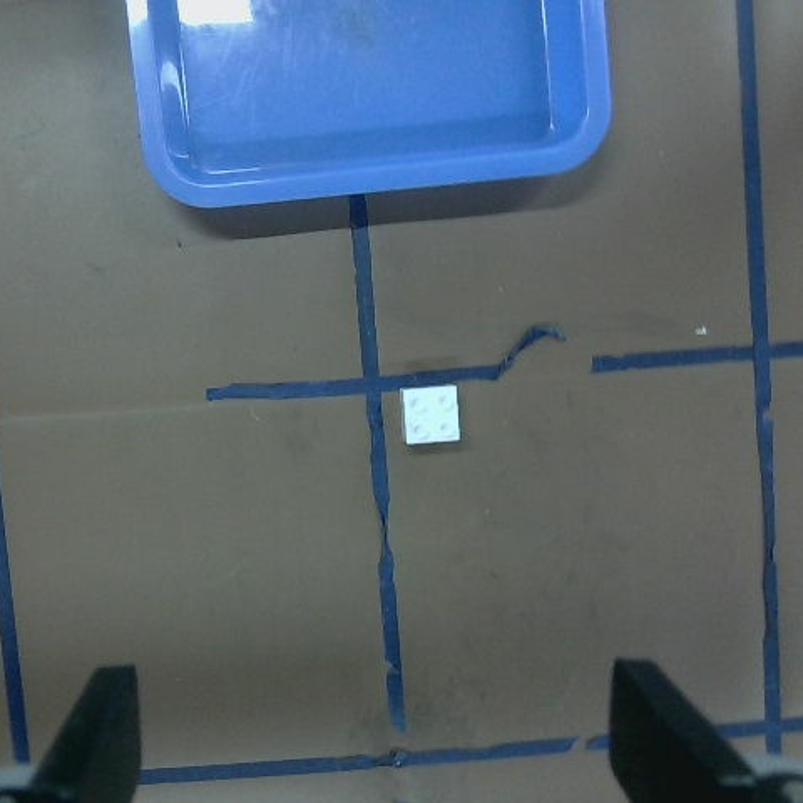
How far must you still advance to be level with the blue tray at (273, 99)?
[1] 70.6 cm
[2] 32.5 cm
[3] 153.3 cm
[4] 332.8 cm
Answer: 2
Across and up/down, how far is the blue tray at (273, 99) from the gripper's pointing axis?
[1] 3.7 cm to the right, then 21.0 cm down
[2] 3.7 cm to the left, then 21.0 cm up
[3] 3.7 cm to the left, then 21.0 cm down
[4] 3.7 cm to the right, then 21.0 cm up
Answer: 2
